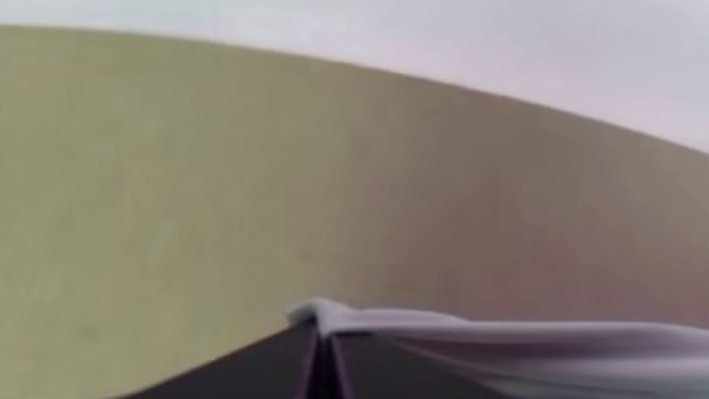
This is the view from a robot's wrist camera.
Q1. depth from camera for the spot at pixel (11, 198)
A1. 8.7 in

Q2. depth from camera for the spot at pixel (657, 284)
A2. 11.3 in

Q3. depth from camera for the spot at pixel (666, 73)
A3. 13.3 in

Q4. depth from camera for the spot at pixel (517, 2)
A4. 11.6 in

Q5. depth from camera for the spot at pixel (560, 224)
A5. 11.4 in

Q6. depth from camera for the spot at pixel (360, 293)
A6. 9.5 in

